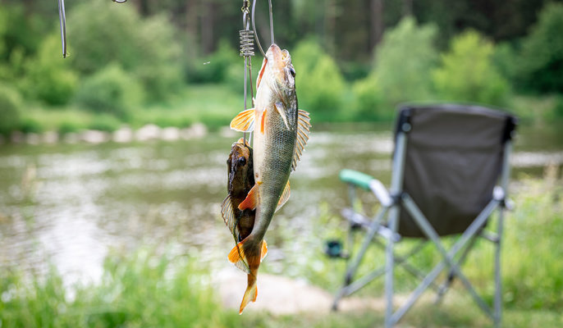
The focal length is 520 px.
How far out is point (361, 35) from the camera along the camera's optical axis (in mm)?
40438

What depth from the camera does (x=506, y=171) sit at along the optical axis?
3678 mm

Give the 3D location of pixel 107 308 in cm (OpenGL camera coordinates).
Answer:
(-122, -101, -362)

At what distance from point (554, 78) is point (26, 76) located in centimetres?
3313

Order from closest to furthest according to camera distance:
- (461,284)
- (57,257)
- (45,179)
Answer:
(461,284) < (57,257) < (45,179)

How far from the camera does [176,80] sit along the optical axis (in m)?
31.6

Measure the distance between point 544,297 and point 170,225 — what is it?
264 inches

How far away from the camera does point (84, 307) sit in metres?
3.60

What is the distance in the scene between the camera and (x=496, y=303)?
12.2ft

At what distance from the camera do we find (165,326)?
351cm

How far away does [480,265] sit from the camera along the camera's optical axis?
493 centimetres

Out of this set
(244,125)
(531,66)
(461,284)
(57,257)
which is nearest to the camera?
(244,125)

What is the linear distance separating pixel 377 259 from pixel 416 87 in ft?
96.1

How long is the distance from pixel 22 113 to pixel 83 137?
3.05m

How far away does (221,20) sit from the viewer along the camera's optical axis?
124ft

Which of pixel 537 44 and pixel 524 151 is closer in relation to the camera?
pixel 524 151

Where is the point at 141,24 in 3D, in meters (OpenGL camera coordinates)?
(-9.00, 9.00, -33.31)

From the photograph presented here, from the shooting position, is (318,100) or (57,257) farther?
(318,100)

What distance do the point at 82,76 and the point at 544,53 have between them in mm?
30728

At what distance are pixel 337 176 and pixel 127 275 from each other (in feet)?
32.2

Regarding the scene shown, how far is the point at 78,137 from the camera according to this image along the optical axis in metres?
21.9

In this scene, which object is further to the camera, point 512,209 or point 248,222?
point 512,209

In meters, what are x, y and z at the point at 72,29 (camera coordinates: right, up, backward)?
(-12.15, 7.85, -30.12)
